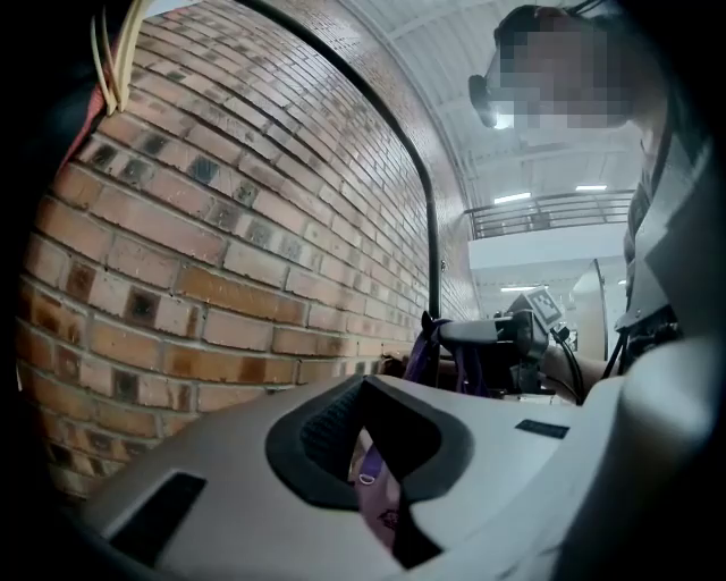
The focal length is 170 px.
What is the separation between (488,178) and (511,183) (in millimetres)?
747

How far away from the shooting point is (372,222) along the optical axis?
22.76 inches

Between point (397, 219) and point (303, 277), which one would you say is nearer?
point (303, 277)

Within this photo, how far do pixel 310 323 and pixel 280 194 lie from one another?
0.293 meters

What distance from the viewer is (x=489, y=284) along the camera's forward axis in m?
4.125

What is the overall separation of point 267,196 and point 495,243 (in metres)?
4.363

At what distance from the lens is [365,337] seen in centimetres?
50.7

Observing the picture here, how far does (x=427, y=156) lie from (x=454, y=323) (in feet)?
6.239

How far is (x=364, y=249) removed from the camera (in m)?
0.534

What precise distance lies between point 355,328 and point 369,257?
0.761 ft

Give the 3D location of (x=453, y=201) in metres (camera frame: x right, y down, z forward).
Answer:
(1.367, -1.375, 2.300)

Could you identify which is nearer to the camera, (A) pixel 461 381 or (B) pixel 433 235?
(A) pixel 461 381

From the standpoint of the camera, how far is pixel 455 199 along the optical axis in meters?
2.586

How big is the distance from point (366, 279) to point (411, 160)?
1.034 meters

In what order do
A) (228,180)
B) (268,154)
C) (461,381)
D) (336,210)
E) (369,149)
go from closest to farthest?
(461,381) → (228,180) → (268,154) → (336,210) → (369,149)

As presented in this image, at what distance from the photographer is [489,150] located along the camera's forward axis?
10.666 feet

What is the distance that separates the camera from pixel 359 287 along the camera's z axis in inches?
19.68

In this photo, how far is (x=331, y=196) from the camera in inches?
17.20

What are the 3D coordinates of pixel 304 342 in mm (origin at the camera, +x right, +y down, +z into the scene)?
(-130, 113, 352)

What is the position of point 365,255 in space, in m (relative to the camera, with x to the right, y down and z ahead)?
(0.004, -0.109, 0.534)

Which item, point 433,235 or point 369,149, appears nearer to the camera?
point 433,235

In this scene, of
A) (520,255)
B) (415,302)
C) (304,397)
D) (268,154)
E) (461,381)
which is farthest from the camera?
(520,255)

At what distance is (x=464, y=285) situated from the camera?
2.422 m
